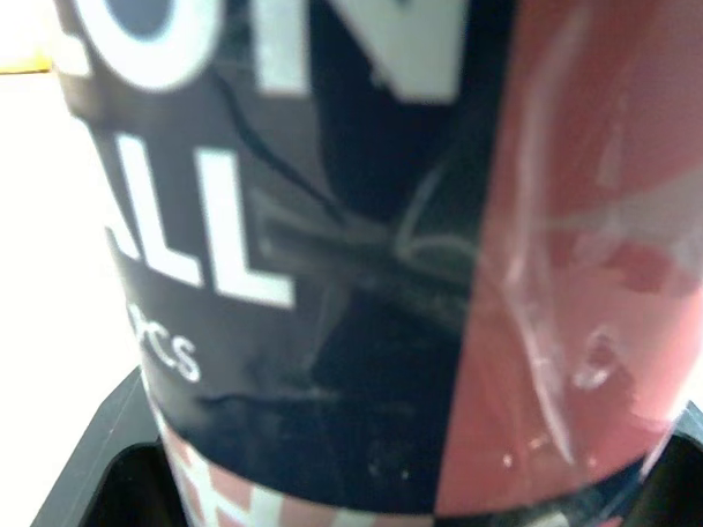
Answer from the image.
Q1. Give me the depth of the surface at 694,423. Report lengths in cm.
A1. Around 6.2 cm

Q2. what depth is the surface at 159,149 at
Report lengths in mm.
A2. Around 38 mm

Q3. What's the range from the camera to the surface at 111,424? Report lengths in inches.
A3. Around 2.5 in

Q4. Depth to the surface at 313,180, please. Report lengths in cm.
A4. Around 3.5 cm

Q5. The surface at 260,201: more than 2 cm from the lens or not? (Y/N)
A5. Y

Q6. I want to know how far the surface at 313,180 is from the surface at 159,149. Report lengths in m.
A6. Around 0.014 m

